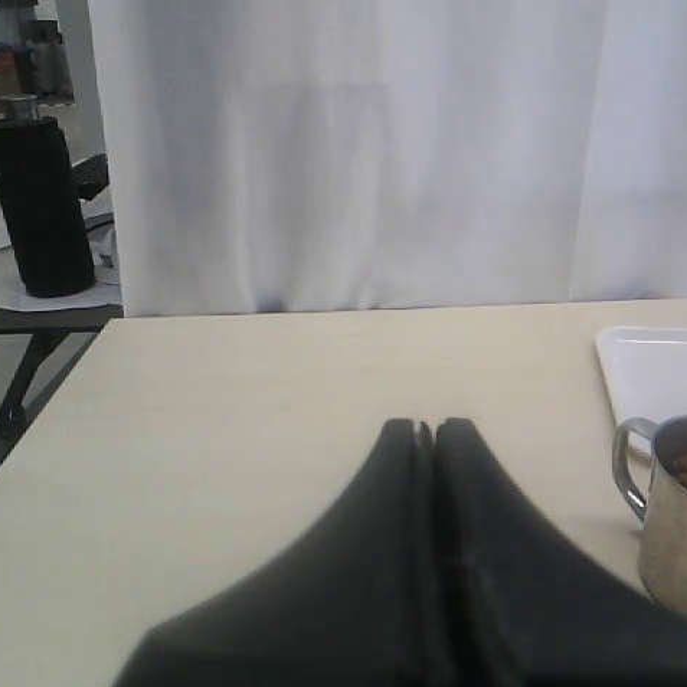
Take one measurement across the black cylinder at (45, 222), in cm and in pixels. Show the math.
Actual size ≈ 17.6 cm
Edge pixels: (18, 120), (65, 294)
Size in pixels = √((65 − 18)² + (294 − 120)²) = 180 px
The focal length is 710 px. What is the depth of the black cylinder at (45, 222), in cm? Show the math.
Depth = focal length × actual size ÷ size in pixels = 710 × 17.6 ÷ 180 = 69.4 cm
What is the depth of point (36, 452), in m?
0.490
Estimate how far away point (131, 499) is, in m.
0.445
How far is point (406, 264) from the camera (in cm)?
68.8
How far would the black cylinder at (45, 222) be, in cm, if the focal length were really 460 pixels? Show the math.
Depth = focal length × actual size ÷ size in pixels = 460 × 17.6 ÷ 180 = 45.0 cm
